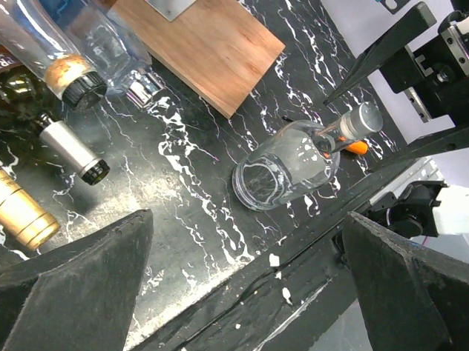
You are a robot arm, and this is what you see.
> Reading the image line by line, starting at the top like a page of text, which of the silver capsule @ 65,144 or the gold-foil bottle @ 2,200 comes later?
the gold-foil bottle
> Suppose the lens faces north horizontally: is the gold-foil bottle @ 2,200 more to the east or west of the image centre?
west
